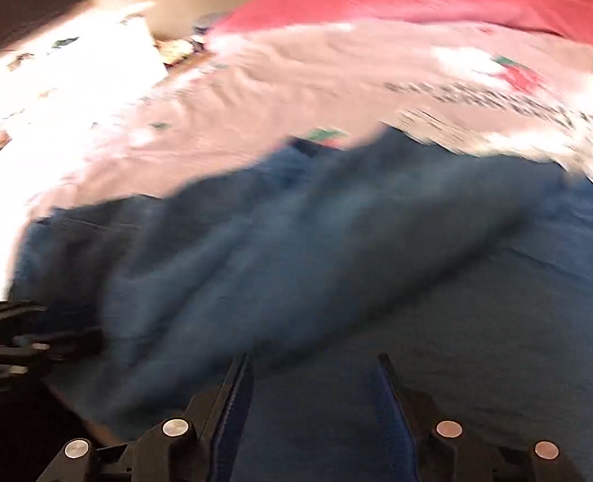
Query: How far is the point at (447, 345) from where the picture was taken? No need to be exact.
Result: Approximately 12 cm.
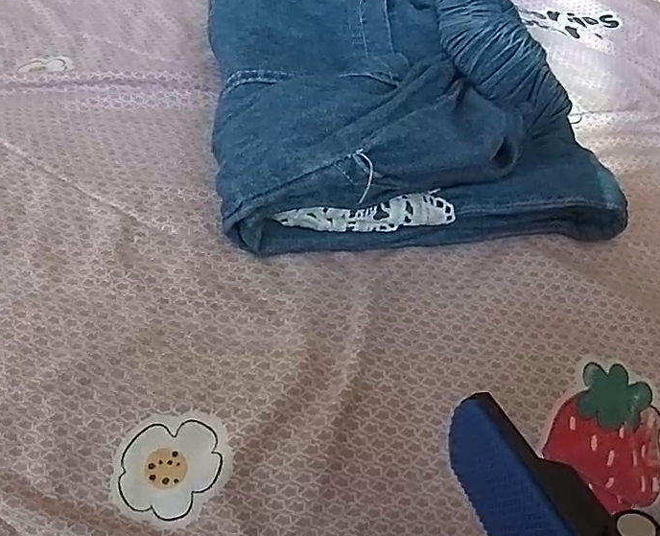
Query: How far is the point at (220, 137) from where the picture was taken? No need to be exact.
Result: Approximately 21 cm.
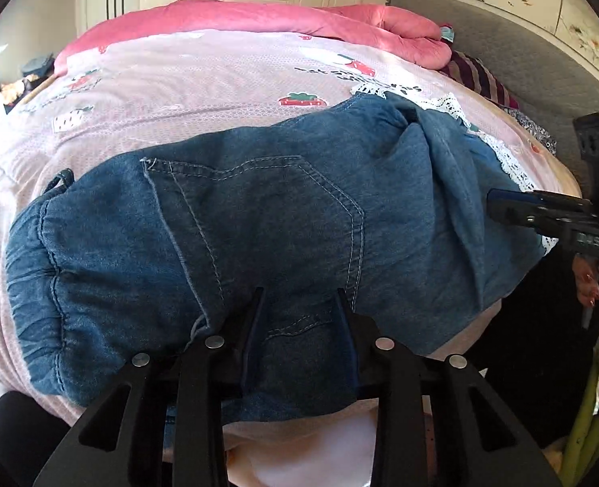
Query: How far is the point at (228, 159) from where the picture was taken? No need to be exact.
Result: Approximately 10 cm.
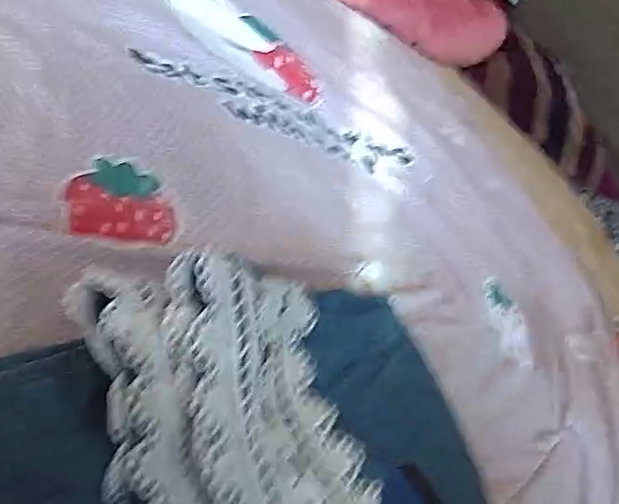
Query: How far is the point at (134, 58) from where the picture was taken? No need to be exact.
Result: Approximately 34 cm.
